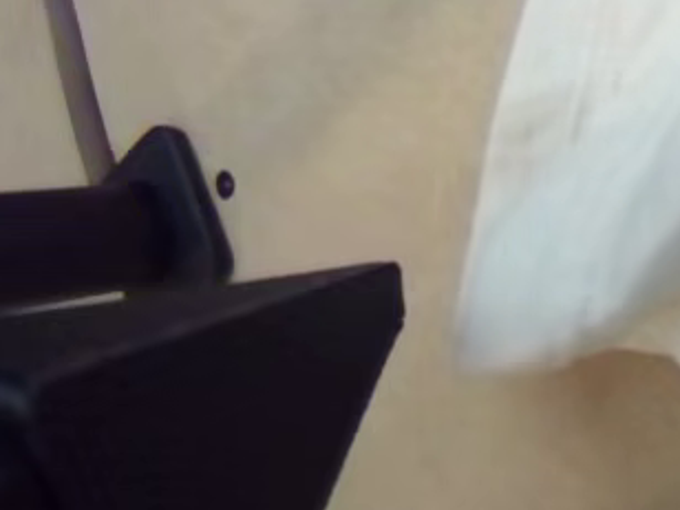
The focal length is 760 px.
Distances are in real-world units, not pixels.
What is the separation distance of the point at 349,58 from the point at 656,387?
0.305 feet

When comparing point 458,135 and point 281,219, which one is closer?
point 458,135

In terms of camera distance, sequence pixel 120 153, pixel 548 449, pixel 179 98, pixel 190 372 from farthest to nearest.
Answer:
pixel 120 153 → pixel 179 98 → pixel 548 449 → pixel 190 372

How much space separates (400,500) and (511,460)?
0.04 metres

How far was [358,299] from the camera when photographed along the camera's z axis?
0.10 metres

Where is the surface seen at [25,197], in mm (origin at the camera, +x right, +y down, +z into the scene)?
(-80, -10, 179)

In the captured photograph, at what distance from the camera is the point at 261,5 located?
0.18 meters

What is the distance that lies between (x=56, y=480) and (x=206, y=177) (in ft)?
0.48

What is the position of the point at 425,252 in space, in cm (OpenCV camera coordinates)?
(1.8, -0.1, 15.7)

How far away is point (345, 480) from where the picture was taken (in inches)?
7.30

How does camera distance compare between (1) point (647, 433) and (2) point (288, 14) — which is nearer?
(1) point (647, 433)

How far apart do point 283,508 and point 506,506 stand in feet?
0.27

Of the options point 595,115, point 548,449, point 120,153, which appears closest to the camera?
point 595,115

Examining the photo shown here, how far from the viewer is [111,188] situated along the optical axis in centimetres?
19.9

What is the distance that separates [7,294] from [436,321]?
0.335 ft

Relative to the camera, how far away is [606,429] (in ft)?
0.45

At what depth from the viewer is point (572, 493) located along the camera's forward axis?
0.477ft

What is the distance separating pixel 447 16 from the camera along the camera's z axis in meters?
0.14

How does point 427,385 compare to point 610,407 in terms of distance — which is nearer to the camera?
point 610,407

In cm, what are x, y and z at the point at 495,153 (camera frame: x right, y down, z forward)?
(2.9, -1.9, 14.0)

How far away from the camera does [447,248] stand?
0.15 meters

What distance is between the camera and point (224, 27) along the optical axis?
7.39 inches

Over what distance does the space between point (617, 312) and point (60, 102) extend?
0.21m
